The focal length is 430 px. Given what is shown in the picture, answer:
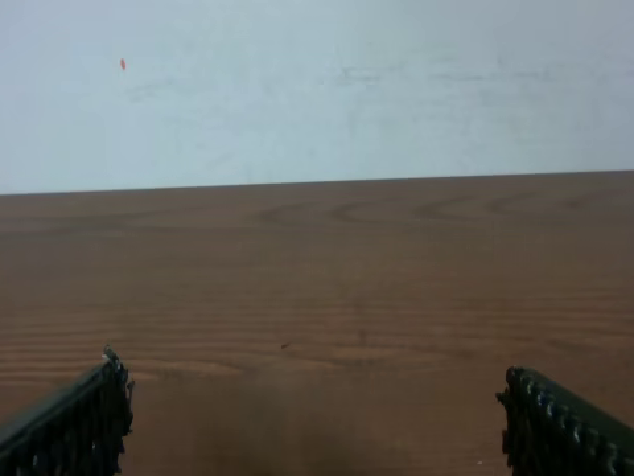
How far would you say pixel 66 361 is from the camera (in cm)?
33.3

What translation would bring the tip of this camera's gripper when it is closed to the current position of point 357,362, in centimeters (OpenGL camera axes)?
(2.9, -6.1, -23.0)

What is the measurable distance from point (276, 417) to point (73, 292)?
247 millimetres

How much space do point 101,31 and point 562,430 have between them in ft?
1.991

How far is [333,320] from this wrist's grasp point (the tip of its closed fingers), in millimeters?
274

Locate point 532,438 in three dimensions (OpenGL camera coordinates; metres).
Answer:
(0.043, -0.040, -0.083)

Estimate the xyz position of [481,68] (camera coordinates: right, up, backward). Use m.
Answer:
(0.220, 0.227, -0.566)

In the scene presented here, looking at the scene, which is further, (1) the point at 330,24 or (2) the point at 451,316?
(1) the point at 330,24

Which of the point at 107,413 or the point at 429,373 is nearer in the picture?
the point at 107,413

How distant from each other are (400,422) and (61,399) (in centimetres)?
24.5

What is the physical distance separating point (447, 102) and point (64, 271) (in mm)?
510

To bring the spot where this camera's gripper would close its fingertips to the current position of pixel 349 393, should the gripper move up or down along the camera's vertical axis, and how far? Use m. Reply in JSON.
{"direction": "down", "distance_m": 0.075}

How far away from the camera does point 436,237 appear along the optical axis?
0.482 meters

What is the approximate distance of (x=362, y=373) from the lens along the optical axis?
1.037ft

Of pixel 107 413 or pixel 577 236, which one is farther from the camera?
pixel 577 236

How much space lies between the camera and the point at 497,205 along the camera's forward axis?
0.552 meters

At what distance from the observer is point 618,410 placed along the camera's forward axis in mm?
282

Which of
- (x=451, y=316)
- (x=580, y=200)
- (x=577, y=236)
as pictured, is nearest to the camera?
(x=451, y=316)

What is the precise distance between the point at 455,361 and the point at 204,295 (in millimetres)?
227

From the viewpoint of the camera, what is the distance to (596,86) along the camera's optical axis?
0.585m

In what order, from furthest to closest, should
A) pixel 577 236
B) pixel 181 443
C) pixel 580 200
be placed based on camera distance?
pixel 580 200, pixel 577 236, pixel 181 443

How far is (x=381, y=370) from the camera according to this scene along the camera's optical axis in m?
0.318

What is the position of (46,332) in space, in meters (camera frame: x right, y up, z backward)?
(-0.226, -0.079, -0.362)

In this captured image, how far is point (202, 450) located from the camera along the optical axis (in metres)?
0.267

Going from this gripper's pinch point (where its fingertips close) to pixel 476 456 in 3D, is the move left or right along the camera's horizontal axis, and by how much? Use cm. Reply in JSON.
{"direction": "right", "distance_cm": 9.6}

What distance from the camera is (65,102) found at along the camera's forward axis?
55.5cm

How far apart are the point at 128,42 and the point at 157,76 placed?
0.157 ft
